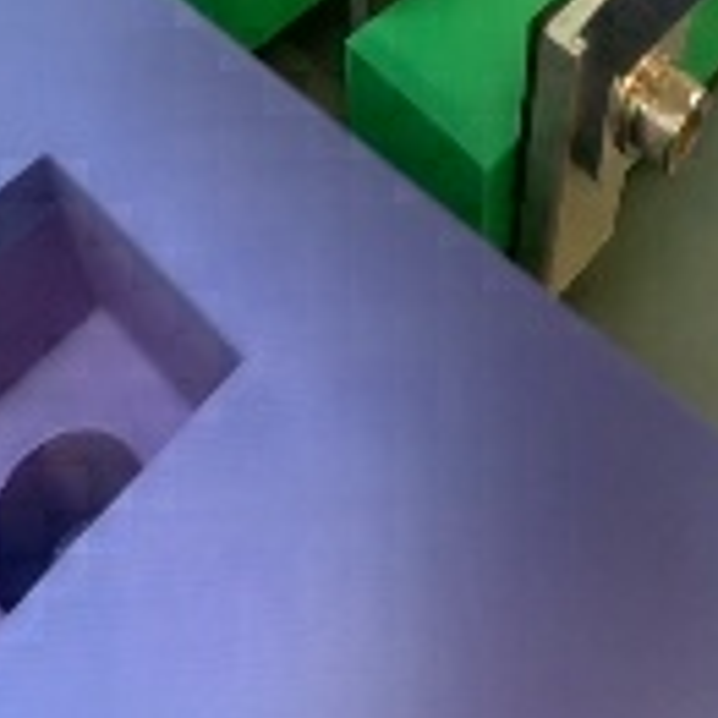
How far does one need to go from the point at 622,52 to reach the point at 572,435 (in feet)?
0.169

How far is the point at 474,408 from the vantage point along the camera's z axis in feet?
0.253

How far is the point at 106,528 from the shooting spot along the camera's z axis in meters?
0.075

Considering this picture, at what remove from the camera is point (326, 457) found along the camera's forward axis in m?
0.076

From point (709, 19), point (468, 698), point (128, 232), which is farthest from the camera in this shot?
point (709, 19)

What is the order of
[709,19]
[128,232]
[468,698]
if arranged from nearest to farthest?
[468,698] → [128,232] → [709,19]

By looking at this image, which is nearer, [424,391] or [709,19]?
[424,391]

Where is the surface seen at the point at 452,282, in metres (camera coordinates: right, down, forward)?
(0.009, -0.006, 0.084)

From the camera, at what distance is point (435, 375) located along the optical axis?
79 millimetres

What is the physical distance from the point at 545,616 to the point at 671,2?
0.200 feet

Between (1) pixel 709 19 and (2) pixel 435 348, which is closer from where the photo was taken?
(2) pixel 435 348

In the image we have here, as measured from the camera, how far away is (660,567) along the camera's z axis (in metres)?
0.068

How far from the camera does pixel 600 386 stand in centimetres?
7.7

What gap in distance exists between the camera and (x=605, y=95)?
0.115 m

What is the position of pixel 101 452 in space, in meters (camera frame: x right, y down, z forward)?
(-0.031, 0.008, 0.107)

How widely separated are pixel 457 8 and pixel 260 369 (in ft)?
0.260

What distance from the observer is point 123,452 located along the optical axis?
105 millimetres

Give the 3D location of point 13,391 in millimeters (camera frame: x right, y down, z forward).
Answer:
(-42, 3, 108)

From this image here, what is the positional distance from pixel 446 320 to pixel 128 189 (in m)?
0.037

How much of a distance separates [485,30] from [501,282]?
66mm

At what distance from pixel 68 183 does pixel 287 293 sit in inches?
1.17

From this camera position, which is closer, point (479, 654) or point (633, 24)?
point (479, 654)

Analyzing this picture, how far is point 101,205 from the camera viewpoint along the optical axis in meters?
0.094
